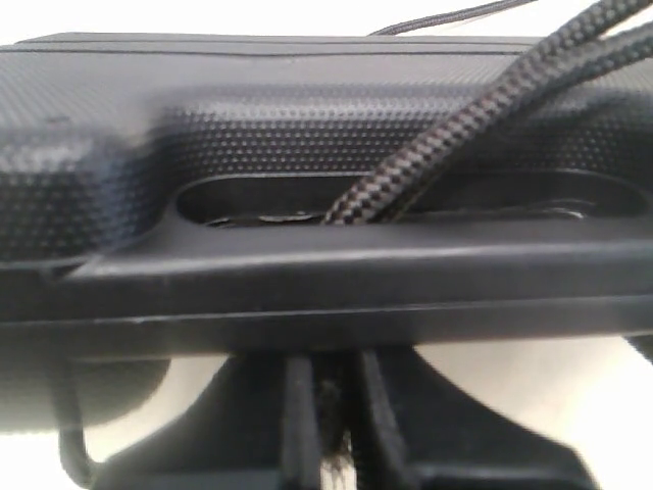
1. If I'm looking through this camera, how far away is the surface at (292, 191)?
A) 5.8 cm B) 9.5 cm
B
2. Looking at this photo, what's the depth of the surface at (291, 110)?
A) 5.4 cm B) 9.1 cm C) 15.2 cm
B
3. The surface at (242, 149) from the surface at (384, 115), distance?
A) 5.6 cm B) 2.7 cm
B
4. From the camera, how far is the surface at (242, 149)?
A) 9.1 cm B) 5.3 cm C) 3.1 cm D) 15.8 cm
A
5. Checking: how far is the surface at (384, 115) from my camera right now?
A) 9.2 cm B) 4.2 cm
A
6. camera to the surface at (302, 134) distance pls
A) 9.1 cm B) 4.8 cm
A
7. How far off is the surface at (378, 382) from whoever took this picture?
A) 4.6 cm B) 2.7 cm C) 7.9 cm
C
